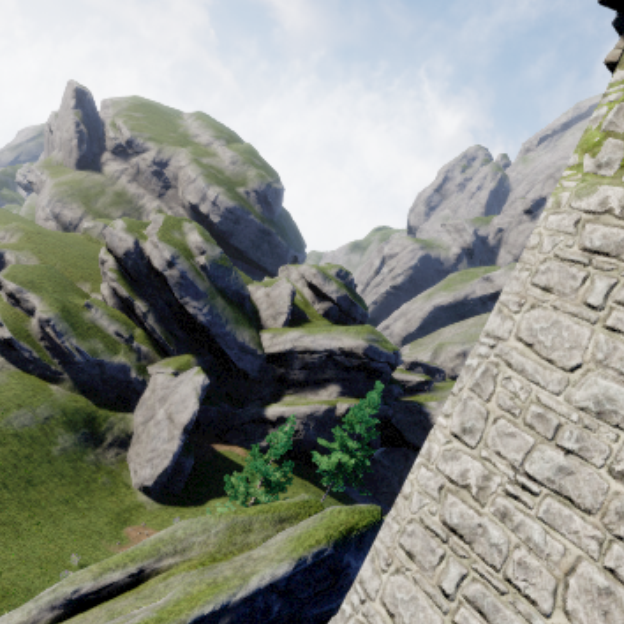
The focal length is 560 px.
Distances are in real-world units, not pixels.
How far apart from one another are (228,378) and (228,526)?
135ft

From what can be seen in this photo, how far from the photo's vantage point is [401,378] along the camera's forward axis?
5471 cm

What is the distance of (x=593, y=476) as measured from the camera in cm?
587

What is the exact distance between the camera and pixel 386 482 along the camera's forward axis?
2059 inches

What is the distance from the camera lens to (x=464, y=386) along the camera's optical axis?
738 centimetres

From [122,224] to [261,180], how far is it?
30070 mm

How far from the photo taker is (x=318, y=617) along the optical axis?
10387 mm

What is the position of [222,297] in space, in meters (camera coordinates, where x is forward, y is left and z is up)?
(49.52, 7.90, 1.50)

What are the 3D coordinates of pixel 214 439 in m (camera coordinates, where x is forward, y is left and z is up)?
(48.35, 8.33, -10.57)

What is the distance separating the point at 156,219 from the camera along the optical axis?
50.8 meters

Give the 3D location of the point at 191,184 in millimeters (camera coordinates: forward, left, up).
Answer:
(72023, 15788, 16843)

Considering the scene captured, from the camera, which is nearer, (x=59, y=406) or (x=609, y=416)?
(x=609, y=416)

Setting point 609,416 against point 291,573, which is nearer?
point 609,416

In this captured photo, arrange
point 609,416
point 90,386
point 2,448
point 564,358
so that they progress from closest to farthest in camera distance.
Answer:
point 609,416, point 564,358, point 2,448, point 90,386

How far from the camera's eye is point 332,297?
56816mm

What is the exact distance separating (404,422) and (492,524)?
46014mm

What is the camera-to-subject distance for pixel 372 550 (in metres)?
7.71

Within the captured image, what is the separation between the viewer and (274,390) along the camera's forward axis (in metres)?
50.3

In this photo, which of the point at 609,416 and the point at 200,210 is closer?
the point at 609,416

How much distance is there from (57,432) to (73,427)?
1383 mm

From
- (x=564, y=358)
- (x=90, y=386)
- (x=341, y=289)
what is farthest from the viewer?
(x=341, y=289)

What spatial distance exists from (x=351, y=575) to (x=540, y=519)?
5.58m

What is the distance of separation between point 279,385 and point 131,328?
539 inches
